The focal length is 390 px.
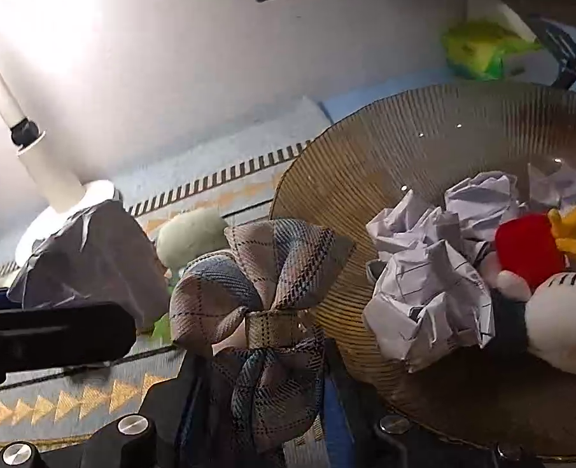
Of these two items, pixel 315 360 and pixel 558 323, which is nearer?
pixel 315 360

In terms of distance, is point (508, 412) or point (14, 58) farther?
point (14, 58)

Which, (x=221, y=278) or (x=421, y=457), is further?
(x=221, y=278)

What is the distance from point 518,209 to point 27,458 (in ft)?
0.745

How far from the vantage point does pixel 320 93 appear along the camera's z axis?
0.480m

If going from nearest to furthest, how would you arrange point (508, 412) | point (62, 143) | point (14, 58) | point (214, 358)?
point (214, 358)
point (508, 412)
point (14, 58)
point (62, 143)

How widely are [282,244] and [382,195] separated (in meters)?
0.169

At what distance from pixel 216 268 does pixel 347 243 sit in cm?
4.1

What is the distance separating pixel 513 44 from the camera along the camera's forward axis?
0.346 meters

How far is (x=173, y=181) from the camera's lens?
0.437 m

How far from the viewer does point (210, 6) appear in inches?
15.59

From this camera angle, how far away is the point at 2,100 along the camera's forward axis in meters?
0.348

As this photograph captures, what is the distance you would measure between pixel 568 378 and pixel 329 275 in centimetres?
15.1

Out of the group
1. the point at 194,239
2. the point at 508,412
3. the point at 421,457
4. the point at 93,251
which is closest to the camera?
the point at 421,457

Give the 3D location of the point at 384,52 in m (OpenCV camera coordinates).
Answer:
(0.127, -0.233, 0.456)

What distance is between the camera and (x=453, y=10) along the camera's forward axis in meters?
0.424

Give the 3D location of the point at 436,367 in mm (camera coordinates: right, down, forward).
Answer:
(80, 70, 189)

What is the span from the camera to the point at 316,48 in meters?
0.445

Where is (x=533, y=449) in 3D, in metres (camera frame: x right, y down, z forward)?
(0.117, 0.099, 0.137)

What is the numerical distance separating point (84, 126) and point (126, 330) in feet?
1.449

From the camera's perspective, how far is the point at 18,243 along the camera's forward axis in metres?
0.465

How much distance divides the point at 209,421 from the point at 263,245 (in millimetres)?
53

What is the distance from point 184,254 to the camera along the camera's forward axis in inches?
9.59
